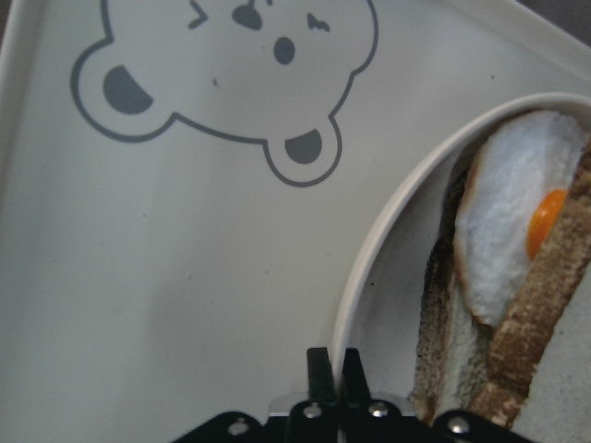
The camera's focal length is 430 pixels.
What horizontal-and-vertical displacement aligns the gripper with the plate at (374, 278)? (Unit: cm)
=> Adjust 1.8 cm right and 3.3 cm up.
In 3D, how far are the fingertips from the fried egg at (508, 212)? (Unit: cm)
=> About 9.3 cm from the fried egg at (508, 212).
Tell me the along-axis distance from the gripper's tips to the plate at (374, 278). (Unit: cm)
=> The plate at (374, 278) is 1.7 cm ahead.
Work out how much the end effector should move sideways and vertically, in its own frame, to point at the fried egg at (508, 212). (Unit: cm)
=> It's 6.9 cm right and 6.0 cm up.
